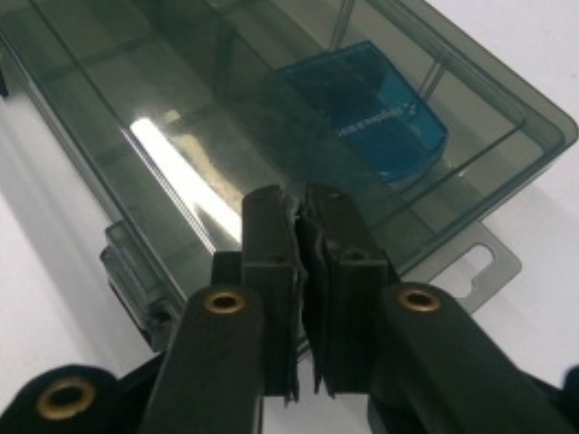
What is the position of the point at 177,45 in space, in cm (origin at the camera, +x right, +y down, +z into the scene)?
(-4.8, -7.3, 19.7)

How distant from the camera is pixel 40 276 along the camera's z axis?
0.15m

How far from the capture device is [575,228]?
0.20 metres

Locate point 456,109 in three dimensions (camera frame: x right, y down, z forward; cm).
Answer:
(6.1, -4.0, 17.9)

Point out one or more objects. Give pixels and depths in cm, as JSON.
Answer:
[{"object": "box", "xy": [227, 67], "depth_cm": 17.5}]

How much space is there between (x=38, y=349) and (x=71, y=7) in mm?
153

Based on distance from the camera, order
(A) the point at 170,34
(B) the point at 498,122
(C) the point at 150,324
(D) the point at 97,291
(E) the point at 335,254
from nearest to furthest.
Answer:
(E) the point at 335,254, (C) the point at 150,324, (D) the point at 97,291, (B) the point at 498,122, (A) the point at 170,34

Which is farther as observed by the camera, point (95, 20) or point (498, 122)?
point (95, 20)

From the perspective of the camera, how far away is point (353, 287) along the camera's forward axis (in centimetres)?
7.7

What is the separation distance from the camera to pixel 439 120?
0.18 m

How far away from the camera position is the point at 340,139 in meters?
0.16

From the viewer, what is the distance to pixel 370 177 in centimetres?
15.9

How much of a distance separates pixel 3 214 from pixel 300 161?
10.3 cm

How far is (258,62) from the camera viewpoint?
0.16 meters

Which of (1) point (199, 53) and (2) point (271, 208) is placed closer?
(2) point (271, 208)

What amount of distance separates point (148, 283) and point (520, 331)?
0.13 m

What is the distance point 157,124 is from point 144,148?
0.01 metres

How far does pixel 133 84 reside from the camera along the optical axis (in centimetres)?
19.1
